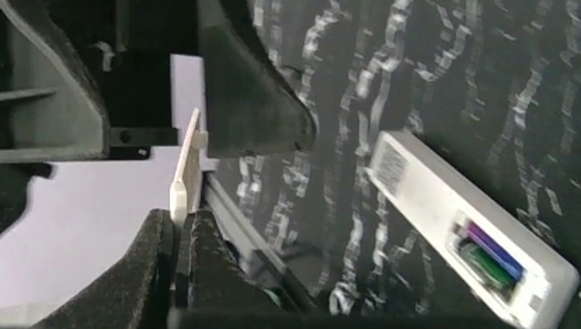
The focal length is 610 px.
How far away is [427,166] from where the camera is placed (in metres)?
0.351

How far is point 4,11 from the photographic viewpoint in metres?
0.228

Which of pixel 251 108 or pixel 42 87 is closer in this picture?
pixel 42 87

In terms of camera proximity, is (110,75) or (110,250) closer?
(110,75)

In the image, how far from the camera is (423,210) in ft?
1.152

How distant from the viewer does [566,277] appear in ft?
0.912

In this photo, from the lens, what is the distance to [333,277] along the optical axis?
49.4 centimetres

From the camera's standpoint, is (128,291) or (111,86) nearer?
(128,291)

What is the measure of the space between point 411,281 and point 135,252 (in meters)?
0.311

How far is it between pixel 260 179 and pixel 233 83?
38.5 cm

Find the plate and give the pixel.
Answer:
[185, 170]

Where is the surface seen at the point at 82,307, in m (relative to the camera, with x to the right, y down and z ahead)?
(-0.030, 0.020, 0.084)

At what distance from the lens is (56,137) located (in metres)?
0.199

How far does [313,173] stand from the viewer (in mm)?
532

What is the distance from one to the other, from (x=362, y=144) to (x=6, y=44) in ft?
0.932

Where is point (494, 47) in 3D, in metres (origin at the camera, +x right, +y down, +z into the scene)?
(0.106, -0.062, 0.335)

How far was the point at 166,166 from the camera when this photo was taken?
0.816 meters
